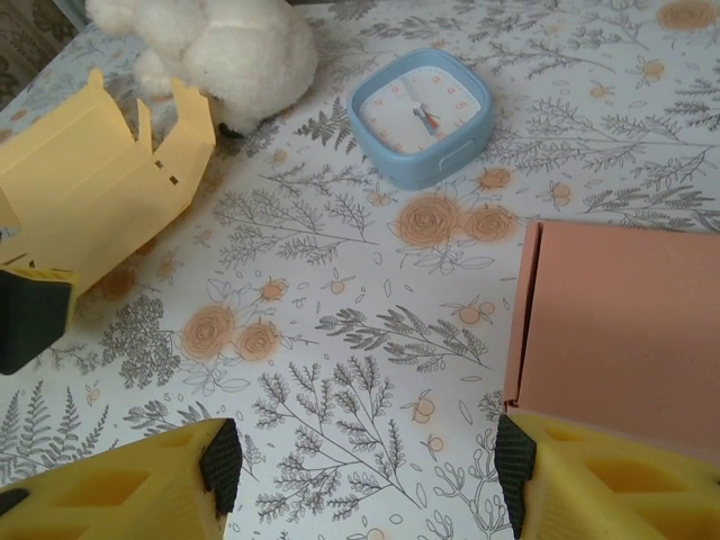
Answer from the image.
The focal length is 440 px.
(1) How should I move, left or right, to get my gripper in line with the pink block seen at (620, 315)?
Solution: Right
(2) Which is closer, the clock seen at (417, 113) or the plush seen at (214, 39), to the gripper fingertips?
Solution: The clock
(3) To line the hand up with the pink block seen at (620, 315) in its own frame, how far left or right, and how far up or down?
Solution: Right 11.7 centimetres and down 3.2 centimetres
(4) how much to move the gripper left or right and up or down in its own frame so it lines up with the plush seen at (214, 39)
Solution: Left 11.2 centimetres and up 9.0 centimetres
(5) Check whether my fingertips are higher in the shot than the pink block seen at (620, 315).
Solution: No
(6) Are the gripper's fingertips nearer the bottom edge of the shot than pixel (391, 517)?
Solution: No
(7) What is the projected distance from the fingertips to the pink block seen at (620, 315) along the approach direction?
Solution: 10.1 centimetres
